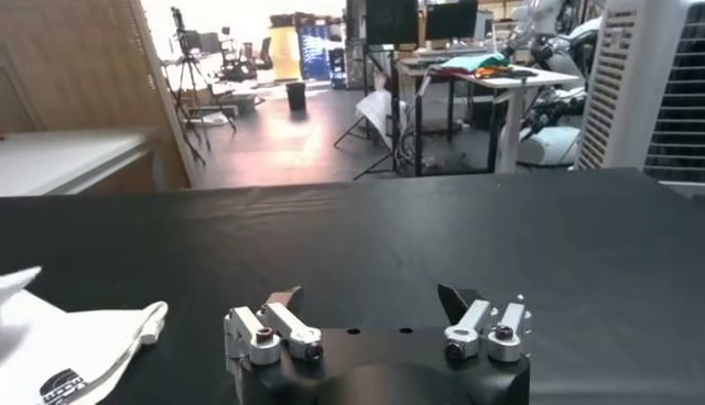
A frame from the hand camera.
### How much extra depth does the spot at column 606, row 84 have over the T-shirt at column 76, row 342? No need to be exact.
Along the optical axis, the spot at column 606, row 84 is offset behind the T-shirt at column 76, row 342 by 81 cm.

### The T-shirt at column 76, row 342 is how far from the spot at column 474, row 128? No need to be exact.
Measured point to point, the spot at column 474, row 128 and the T-shirt at column 76, row 342 are 377 cm apart.

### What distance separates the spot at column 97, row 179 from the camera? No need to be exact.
Relative to the camera, the spot at column 97, row 179 sits at a depth of 94 cm.

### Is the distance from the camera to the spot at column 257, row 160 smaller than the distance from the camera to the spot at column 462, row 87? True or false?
true

